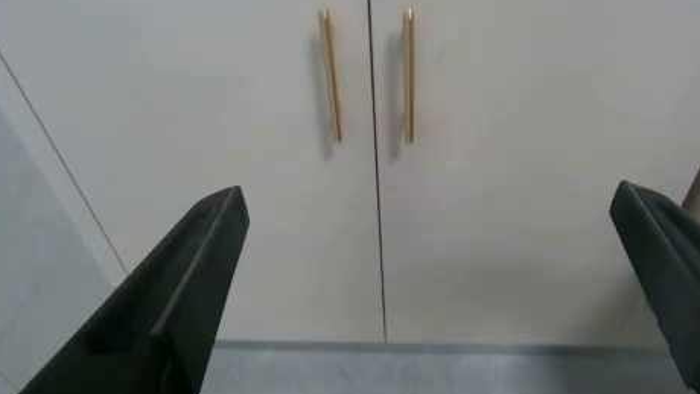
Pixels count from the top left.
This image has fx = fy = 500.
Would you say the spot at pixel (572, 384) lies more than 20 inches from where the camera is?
Yes

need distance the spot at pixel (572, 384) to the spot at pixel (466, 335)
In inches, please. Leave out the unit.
10.5

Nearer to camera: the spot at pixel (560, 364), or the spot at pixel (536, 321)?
spot at pixel (536, 321)

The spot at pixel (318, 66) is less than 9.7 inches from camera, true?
No

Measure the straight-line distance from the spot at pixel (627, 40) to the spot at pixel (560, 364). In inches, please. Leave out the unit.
28.4

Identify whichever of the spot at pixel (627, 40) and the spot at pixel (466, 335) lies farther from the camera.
spot at pixel (466, 335)

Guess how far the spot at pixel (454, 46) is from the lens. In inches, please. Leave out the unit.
20.4

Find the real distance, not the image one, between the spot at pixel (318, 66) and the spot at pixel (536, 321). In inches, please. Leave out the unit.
23.6

